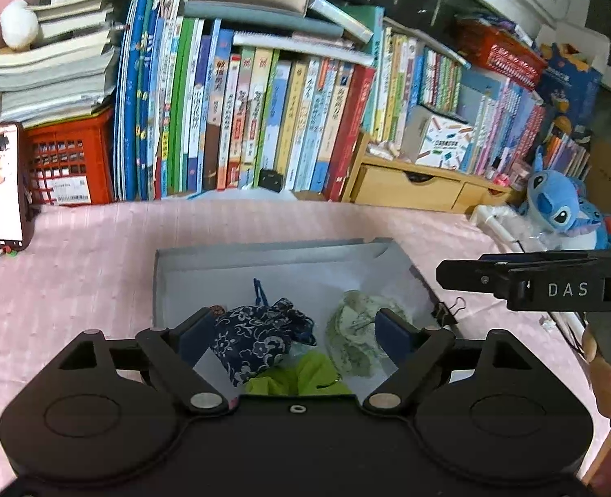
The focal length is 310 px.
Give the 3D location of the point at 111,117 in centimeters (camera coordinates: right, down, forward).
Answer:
(-24.4, -16.4, 30.3)

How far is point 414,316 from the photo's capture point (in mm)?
328

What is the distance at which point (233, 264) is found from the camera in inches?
12.83

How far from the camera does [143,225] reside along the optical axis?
0.348 metres

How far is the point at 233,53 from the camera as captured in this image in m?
0.333

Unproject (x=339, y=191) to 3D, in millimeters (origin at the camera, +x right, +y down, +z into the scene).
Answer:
(57, -93, 492)

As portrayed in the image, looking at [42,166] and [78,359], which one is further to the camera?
[42,166]

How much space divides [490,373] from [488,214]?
0.586m

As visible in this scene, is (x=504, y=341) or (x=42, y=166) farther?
(x=42, y=166)

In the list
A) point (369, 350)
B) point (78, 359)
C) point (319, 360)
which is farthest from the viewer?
point (369, 350)

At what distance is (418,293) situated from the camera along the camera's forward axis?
347mm

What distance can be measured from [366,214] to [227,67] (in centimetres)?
30.8

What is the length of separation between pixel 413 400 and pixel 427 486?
26mm

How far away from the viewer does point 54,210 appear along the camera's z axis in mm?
314

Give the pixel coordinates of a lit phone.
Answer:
(4, 186)

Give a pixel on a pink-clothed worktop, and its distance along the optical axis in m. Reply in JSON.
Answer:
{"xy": [75, 275], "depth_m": 0.262}

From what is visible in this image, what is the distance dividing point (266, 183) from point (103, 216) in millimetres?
260

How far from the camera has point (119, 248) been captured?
31.0cm

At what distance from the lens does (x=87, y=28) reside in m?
0.209
